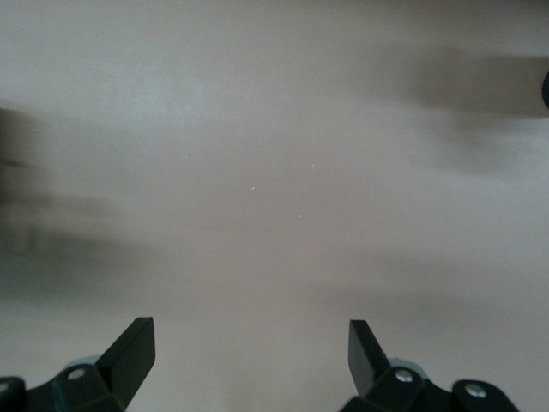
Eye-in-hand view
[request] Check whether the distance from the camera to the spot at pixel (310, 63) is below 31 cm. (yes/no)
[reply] no
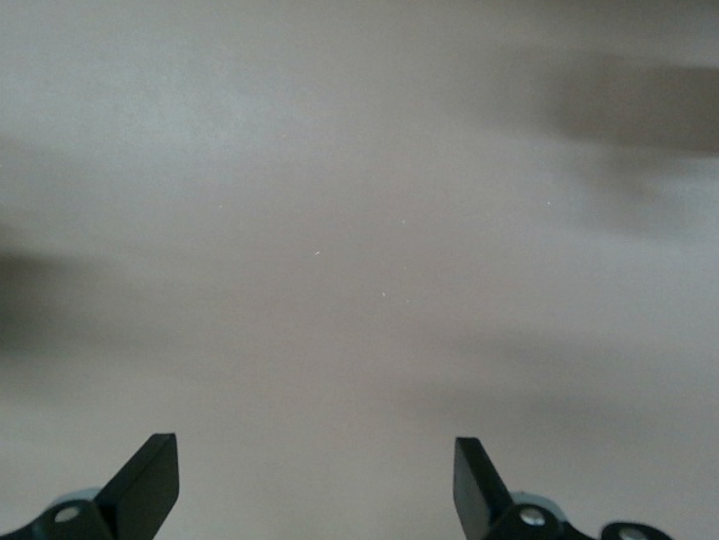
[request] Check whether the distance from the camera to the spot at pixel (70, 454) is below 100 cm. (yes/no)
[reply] yes
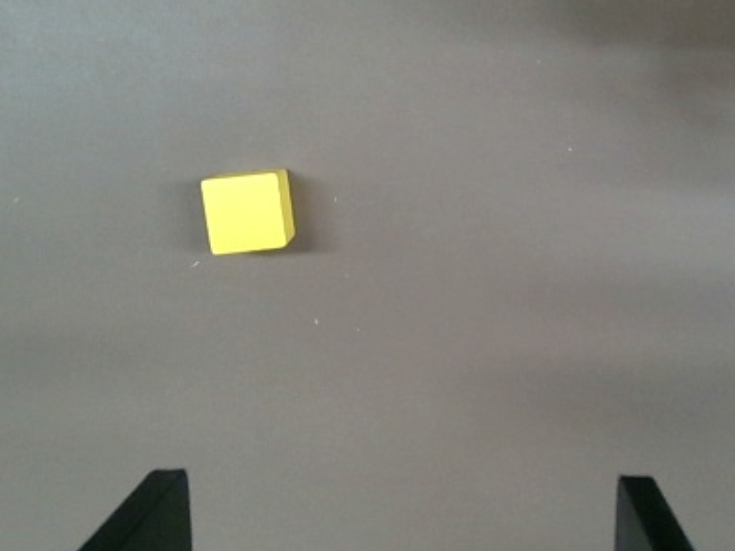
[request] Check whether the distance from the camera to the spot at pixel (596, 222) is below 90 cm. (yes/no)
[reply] yes
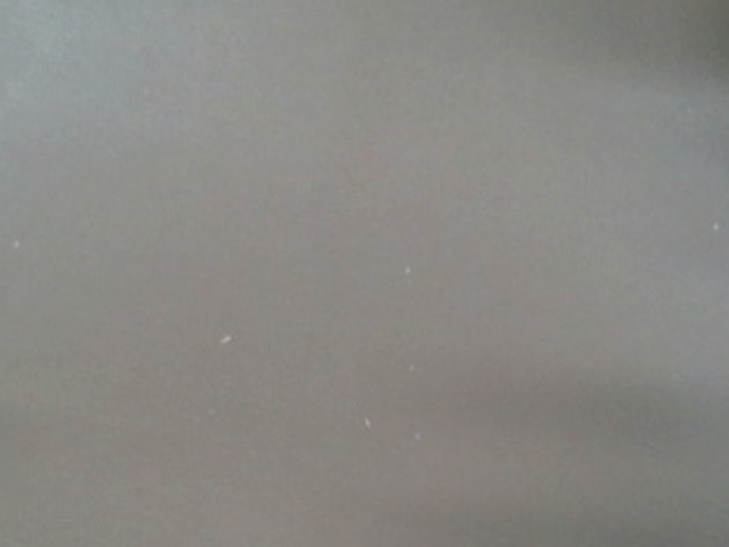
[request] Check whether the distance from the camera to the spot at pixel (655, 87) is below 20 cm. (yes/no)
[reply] no
